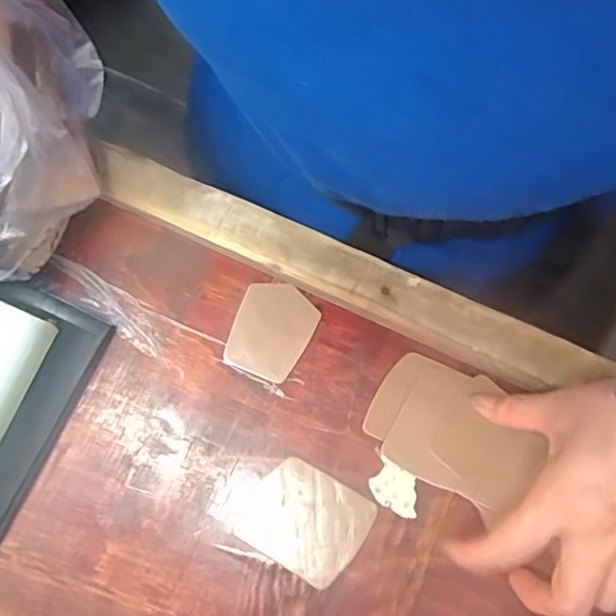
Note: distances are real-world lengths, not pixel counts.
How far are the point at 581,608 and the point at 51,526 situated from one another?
295mm

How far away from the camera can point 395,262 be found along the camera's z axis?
1.212ft

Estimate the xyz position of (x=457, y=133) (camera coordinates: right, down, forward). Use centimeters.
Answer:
(5.1, -5.9, 20.2)

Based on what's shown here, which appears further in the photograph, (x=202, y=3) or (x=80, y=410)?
(x=80, y=410)

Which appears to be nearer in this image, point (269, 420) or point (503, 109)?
point (503, 109)

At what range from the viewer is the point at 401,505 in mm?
357

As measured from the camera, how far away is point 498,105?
0.623 feet

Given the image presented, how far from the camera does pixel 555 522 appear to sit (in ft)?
0.950

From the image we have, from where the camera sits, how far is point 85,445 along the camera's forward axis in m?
0.364

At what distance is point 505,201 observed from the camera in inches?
8.84

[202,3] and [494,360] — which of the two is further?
[494,360]

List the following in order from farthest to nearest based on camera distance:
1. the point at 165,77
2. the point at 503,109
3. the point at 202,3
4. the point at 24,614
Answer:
the point at 165,77 > the point at 24,614 > the point at 202,3 > the point at 503,109

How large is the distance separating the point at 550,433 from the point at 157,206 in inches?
10.36

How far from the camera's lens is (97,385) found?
14.65 inches

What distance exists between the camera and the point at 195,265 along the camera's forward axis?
1.273 feet

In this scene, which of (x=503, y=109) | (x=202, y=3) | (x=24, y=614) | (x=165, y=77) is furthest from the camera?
(x=165, y=77)

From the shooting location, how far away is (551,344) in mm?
354

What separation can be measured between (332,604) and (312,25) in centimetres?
30.3

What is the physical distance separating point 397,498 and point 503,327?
12.0 centimetres

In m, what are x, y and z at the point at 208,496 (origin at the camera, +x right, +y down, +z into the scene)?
(-0.060, 0.113, 0.358)

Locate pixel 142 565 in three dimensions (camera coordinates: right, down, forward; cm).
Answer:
(-9.7, 15.2, 35.1)

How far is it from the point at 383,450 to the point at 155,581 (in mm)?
154

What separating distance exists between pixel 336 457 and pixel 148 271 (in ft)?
0.553
